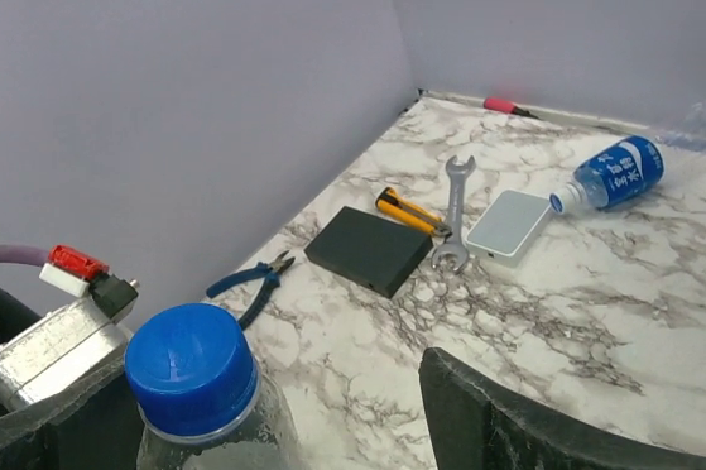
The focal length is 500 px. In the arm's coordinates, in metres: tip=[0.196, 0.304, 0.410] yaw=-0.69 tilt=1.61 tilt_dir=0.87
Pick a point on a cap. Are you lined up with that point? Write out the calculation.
Cap: pixel (191, 368)
Where the gripper would land, going straight down: below the picture
Error right in the picture ~ -0.008 m
Error up in the picture ~ -0.022 m (measured in the arm's xy plane; from this camera angle, the point appears above the landing spot)
Picture right, in the arm's axes = (cos(yaw), sin(yaw)) = (cos(-0.69), sin(-0.69)) = (0.771, -0.637)
Picture up, in the arm's axes = (-sin(yaw), cos(yaw)) = (0.637, 0.771)
Move = error right * picture right + error up * picture up = -0.008 * (0.771, -0.637) + (-0.022) * (0.637, 0.771) = (-0.020, -0.012) m
Target = tip + move = (0.196, 0.304) + (-0.020, -0.012) = (0.176, 0.292) m
Length of the move = sqrt((-0.020)**2 + (-0.012)**2) = 0.023 m
Lined up (within 0.02 m)? 0.023 >= 0.02, so no
